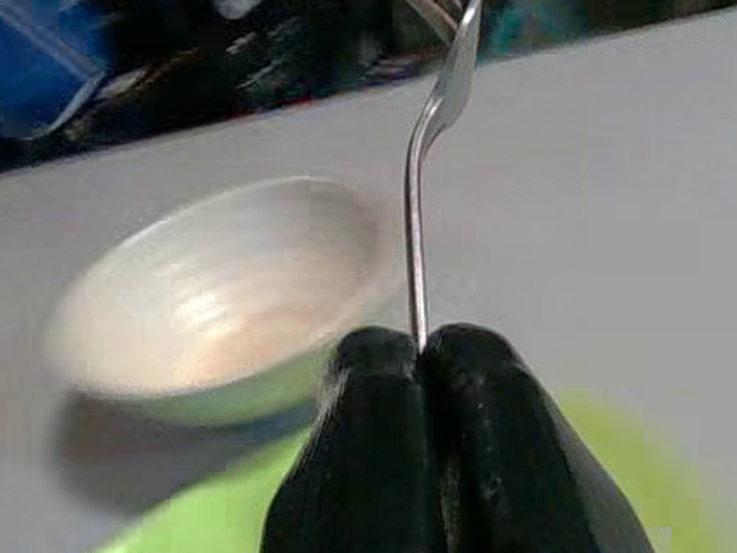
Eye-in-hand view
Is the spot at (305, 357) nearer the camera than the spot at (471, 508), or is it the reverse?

the spot at (471, 508)

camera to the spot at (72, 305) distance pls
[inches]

12.0 inches

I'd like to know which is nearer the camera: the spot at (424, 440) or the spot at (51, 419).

the spot at (424, 440)

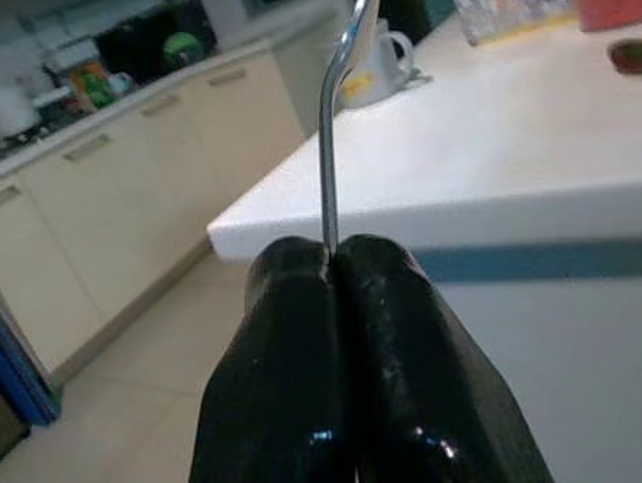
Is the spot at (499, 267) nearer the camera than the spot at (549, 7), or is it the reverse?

the spot at (499, 267)

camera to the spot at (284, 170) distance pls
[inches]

21.4 inches

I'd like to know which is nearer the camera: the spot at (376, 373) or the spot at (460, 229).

the spot at (376, 373)

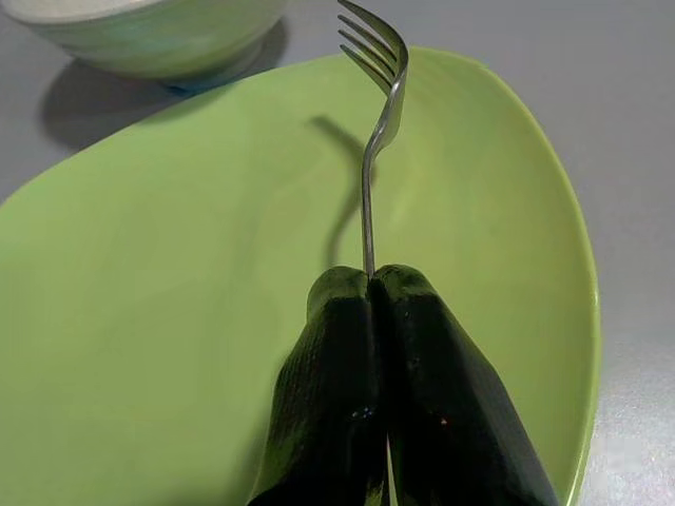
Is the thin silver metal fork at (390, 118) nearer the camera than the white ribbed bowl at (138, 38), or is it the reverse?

the thin silver metal fork

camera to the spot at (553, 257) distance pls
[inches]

4.2 inches

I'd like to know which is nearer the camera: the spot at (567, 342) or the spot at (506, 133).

the spot at (567, 342)

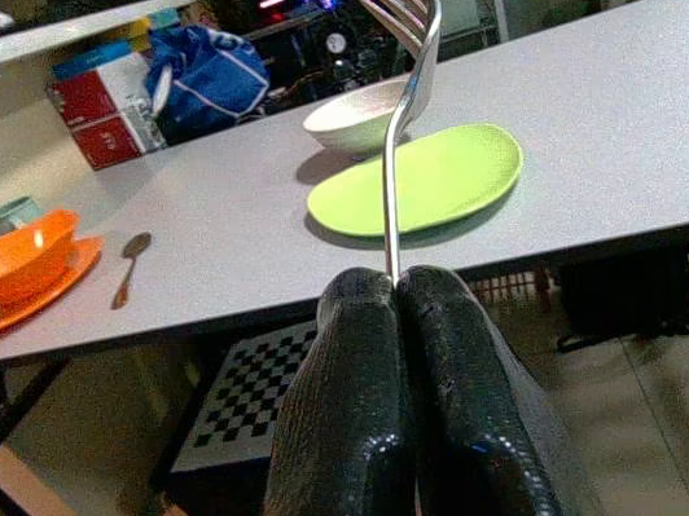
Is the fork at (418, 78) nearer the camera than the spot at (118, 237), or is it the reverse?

the fork at (418, 78)

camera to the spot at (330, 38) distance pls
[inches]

47.8 inches

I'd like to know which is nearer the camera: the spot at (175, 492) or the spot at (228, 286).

the spot at (228, 286)

